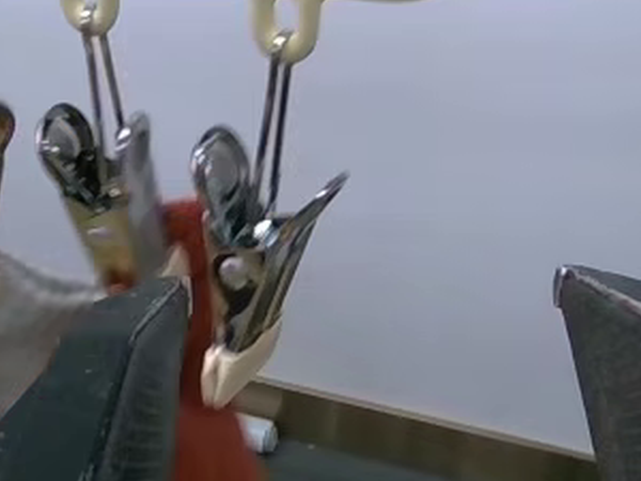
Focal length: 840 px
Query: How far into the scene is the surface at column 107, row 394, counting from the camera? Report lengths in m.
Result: 0.072
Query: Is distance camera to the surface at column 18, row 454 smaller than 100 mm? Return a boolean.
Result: true
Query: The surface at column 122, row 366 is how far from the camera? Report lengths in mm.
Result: 75
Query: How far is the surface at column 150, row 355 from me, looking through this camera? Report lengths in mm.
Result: 82
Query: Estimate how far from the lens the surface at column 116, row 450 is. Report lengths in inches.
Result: 2.7
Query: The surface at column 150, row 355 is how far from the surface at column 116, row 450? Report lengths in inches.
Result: 0.6
